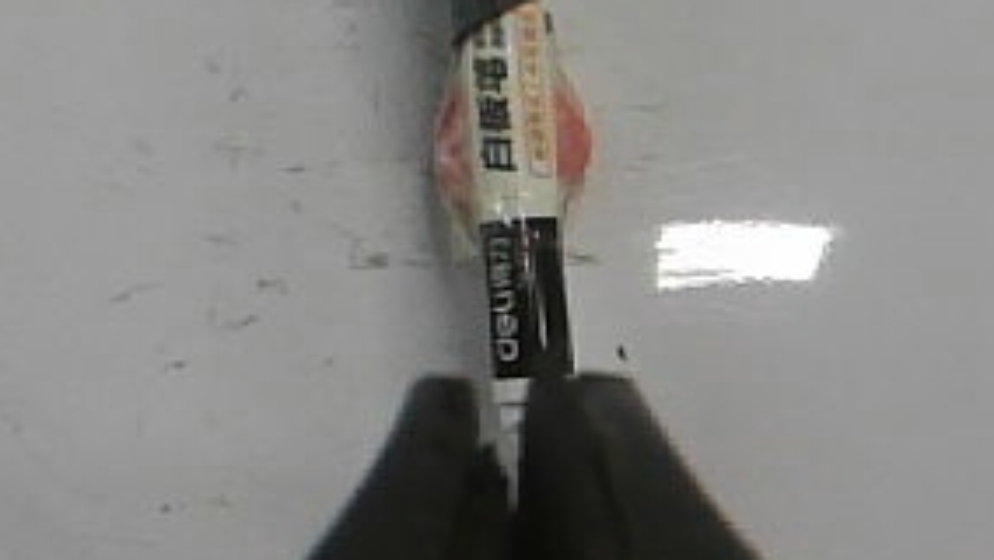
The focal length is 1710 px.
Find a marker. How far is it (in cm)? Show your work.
Pixel: (509, 131)
Opposite edges: (439, 115), (582, 115)
Size in pixels = 582 − 439 = 143 px
True size ≈ 2.7 cm
Depth = focal length × true size / size in pixels = 1710 × 2.7 / 143 = 32.3 cm
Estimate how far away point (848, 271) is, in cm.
33.1
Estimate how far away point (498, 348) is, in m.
0.31
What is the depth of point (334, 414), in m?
0.33
